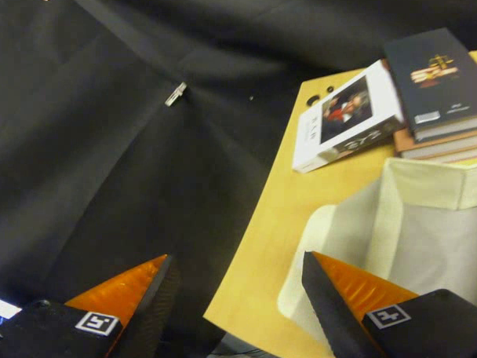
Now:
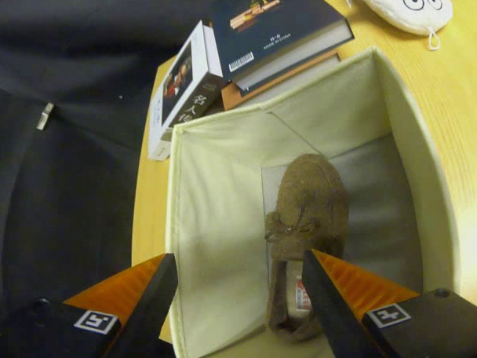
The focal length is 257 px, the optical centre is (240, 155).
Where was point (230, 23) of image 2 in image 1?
[411, 76]
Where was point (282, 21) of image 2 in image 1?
[460, 91]
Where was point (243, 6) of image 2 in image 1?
[423, 63]
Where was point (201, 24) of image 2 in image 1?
[379, 64]
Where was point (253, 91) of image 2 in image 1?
[425, 143]
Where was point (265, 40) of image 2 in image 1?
[448, 105]
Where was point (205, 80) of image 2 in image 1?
[388, 121]
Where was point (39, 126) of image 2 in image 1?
[167, 102]
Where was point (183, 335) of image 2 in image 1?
hidden
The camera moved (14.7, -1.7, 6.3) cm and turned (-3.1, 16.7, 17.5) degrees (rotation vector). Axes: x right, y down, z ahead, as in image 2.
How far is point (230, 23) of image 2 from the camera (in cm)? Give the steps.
Match in image 1: (411, 76)
Lens distortion: too large to triangulate
Depth by eye ≈ 36.3 cm
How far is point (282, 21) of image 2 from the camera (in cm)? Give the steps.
Match in image 1: (460, 91)
Lens distortion: too large to triangulate
Depth by eye ≈ 29.1 cm
